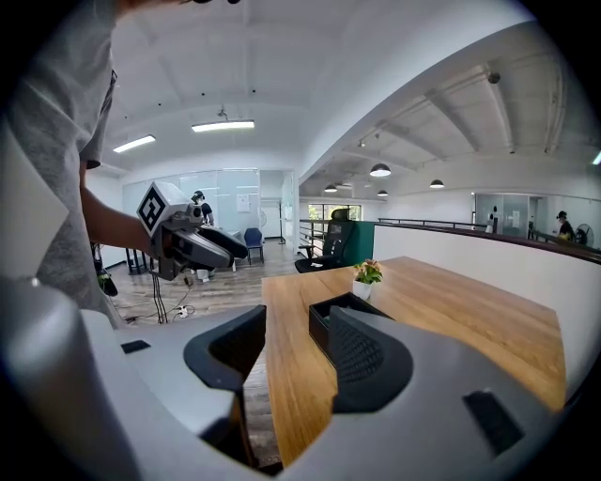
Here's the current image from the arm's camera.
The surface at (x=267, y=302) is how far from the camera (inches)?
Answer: 18.9
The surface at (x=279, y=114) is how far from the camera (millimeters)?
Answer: 2697
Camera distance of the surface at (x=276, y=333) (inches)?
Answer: 13.2
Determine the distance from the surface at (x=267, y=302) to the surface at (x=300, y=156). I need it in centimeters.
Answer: 407.0
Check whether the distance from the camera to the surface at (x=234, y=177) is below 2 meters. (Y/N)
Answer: N
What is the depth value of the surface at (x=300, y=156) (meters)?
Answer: 3.657
